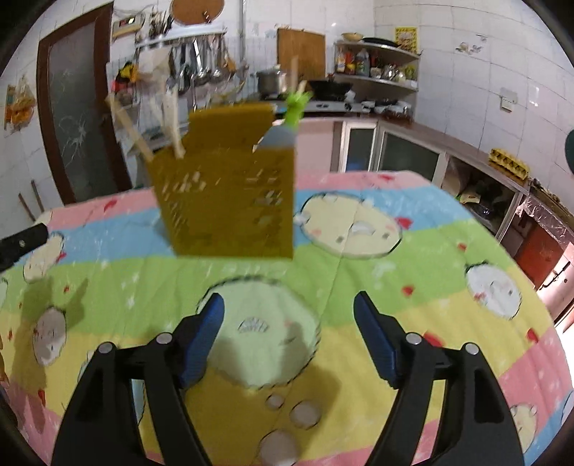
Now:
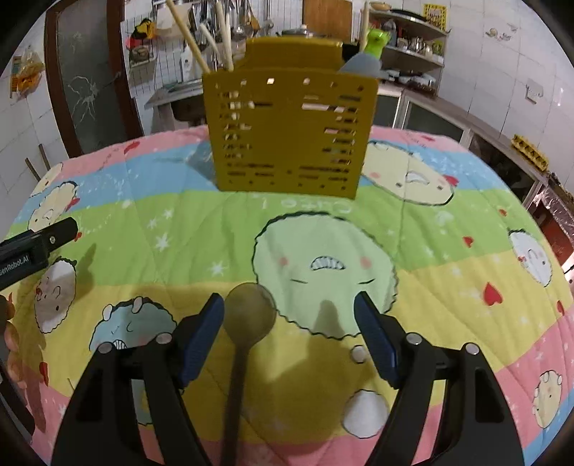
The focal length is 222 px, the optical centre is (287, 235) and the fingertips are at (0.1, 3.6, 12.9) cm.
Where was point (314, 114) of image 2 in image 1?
[240, 190]
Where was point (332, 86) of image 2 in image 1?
[254, 162]
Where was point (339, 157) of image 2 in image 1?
[269, 226]
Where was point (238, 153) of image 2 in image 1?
[184, 227]
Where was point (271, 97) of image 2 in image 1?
[203, 179]
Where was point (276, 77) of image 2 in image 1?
[204, 163]
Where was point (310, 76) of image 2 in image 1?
[231, 157]
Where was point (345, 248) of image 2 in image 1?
[271, 311]
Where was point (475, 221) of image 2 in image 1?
[422, 266]
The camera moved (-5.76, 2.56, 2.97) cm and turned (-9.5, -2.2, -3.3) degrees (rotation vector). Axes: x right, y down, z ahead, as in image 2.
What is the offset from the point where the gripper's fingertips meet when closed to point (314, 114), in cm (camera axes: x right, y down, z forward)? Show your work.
Same point in image 1: (240, 190)
Lens distortion: too large to triangulate
Depth: about 16.9 cm
Right of the camera: about 2.3 cm
Down from the camera: about -10.4 cm
From the fingertips = (right, down, depth) - fingertips = (2.3, -10.4, 16.9) - (0.1, 3.6, 12.9) = (2.2, -14.0, 4.0) cm
Would the fingertips close on that exact spot? no
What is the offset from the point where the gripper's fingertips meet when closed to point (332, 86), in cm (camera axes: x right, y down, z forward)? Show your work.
Same point in image 1: (254, 162)
Lens distortion: too large to triangulate
Depth: about 15.0 cm
Right of the camera: about 3.7 cm
Down from the camera: about -12.3 cm
From the fingertips = (right, down, depth) - fingertips = (3.7, -12.3, 15.0) - (0.1, 3.6, 12.9) = (3.6, -15.9, 2.1) cm
Would the fingertips close on that exact spot? no
